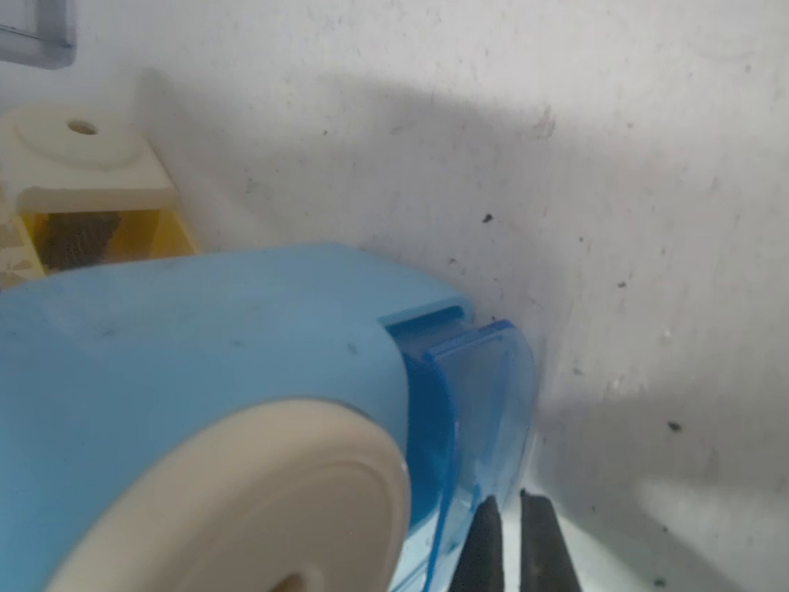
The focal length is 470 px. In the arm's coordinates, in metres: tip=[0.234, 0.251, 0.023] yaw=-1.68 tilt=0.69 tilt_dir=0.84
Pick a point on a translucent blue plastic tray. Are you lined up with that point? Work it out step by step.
Translucent blue plastic tray: pixel (486, 393)
Where the gripper would land if lowered vertically: (517, 486)
Offset right in the picture ≈ -0.002 m
Offset up in the picture ≈ 0.022 m
Picture right, in the arm's axes = (cos(yaw), sin(yaw)) = (cos(-1.68), sin(-1.68)) = (-0.109, -0.994)
Picture up, in the arm's axes = (-sin(yaw), cos(yaw)) = (0.994, -0.109)
Move = offset right · picture right + offset up · picture up = -0.002 · (-0.109, -0.994) + 0.022 · (0.994, -0.109) = (0.022, 0.000) m
New position = tip + move = (0.234, 0.251) + (0.022, 0.000) = (0.256, 0.251) m
Distance to move = √(0.022² + 0.000²) = 0.022 m
Lined up (within 0.02 m)? 0.022 ≥ 0.02, so no
